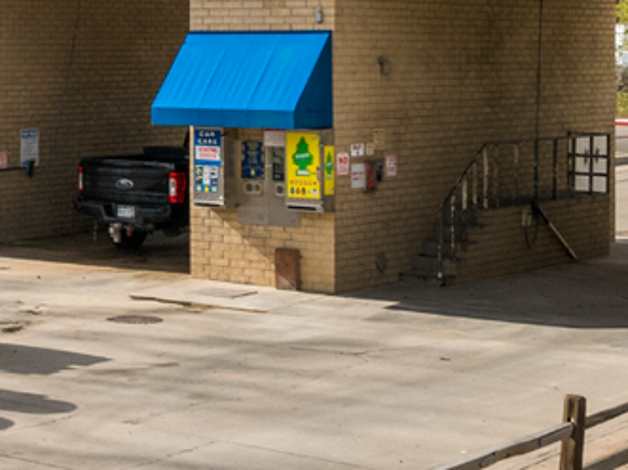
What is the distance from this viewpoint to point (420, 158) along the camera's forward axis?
865 inches

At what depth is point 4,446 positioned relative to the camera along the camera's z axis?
12482 millimetres

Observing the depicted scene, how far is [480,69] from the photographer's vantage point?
23.2 metres

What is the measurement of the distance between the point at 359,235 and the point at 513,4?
4.85 m

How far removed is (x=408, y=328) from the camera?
18533mm

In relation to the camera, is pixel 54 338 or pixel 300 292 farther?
pixel 300 292

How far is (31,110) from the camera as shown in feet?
84.7

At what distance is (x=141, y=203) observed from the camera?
23.7 m

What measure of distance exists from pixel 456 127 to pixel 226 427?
10050 mm

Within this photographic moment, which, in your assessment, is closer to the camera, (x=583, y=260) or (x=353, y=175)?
(x=353, y=175)

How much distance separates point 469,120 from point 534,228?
199 centimetres

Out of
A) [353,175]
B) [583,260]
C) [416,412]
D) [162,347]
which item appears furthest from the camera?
[583,260]

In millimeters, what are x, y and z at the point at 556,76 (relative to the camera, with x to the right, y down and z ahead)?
(3443, -2271, 25166)

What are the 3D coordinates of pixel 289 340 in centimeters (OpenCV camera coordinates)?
(-26, 108, 1761)

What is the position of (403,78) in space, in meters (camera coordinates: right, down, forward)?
(1.09, -1.94, 21.48)

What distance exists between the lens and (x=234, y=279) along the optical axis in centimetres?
2151

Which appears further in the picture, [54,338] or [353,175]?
[353,175]

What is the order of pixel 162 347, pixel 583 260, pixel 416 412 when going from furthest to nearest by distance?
pixel 583 260
pixel 162 347
pixel 416 412

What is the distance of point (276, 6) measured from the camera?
2073cm

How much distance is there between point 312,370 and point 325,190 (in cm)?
474

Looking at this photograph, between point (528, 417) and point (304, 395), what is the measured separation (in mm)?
1945

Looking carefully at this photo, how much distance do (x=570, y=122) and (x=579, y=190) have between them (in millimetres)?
1005

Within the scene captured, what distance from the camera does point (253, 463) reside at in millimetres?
12226
